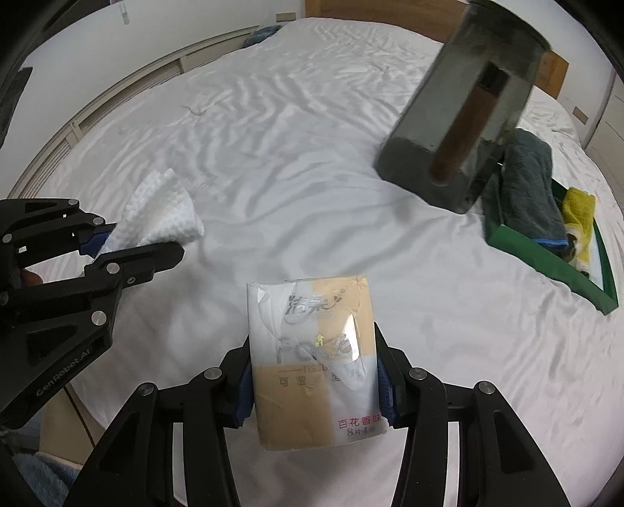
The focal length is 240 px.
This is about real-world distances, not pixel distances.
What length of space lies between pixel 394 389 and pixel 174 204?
13.3cm

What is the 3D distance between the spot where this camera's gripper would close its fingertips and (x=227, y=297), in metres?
0.07

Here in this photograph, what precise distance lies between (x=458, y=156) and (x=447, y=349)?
122mm

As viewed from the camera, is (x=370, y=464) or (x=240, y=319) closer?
(x=370, y=464)

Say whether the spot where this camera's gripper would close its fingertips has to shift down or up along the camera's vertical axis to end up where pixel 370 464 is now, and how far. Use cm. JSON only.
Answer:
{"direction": "down", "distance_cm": 7.8}

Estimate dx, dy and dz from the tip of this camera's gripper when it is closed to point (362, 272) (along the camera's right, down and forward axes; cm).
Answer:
(3.4, -3.2, 3.3)

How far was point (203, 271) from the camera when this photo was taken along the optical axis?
16.9 centimetres

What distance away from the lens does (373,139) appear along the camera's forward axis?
0.821 ft

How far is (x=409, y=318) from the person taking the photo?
0.15 metres

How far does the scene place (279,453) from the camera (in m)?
0.11

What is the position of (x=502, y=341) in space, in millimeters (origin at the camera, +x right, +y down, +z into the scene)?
(142, 56, 133)

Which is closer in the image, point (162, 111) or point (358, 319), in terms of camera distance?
point (358, 319)

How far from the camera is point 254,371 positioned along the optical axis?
0.271 feet

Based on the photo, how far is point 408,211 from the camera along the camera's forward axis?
0.624 feet

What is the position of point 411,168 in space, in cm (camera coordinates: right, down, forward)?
(8.7, -8.5, 18.9)

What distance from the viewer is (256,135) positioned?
25.9 cm

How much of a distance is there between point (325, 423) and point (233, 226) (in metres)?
0.16

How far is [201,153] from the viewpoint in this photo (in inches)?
9.80

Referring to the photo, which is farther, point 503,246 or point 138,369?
point 503,246

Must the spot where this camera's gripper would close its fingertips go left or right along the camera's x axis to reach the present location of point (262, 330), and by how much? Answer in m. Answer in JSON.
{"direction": "left", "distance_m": 0.019}

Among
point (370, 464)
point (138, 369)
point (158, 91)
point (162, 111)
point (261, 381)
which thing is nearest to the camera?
point (261, 381)

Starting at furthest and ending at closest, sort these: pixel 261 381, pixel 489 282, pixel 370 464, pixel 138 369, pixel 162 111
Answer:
pixel 162 111 > pixel 489 282 > pixel 138 369 > pixel 370 464 > pixel 261 381

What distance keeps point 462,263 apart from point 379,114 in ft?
0.79

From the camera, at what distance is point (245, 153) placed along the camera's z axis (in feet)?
0.79

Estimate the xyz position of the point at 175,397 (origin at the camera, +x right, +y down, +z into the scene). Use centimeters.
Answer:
(-4.7, 4.5, 6.6)

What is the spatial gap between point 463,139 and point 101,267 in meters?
0.20

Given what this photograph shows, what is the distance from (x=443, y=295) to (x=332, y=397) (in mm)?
116
